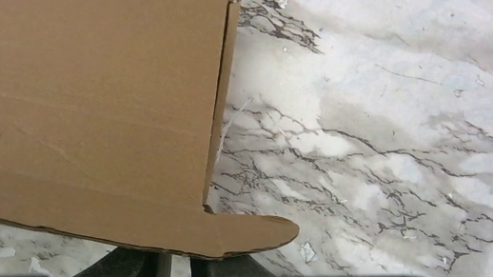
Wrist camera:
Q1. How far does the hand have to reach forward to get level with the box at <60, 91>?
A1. Around 0.030 m forward.

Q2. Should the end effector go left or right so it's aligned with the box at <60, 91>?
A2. left

